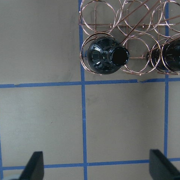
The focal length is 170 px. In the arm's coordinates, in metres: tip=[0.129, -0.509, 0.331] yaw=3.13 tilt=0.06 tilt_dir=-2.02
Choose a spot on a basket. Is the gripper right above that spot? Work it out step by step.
Basket: at (138, 22)
Where the gripper would land: (84, 106)
Gap right in the image ~ 0.151 m
Gap up in the image ~ 0.228 m
Image right, in the arm's axes = (cos(yaw), sin(yaw)) = (cos(3.13), sin(3.13)) = (-1.000, 0.012)
Image up, in the arm's axes = (-sin(yaw), cos(yaw)) = (-0.012, -1.000)
Move = gap right * image right + gap up * image up = 0.151 * (-1.000, 0.012) + 0.228 * (-0.012, -1.000) = (-0.154, -0.226) m
Goal = tip + move = (0.129, -0.509) + (-0.154, -0.226) = (-0.025, -0.735) m
Distance to move = sqrt((-0.154)**2 + (-0.226)**2) = 0.273 m
Lined up (within 0.02 m)? 0.273 >= 0.02, so no
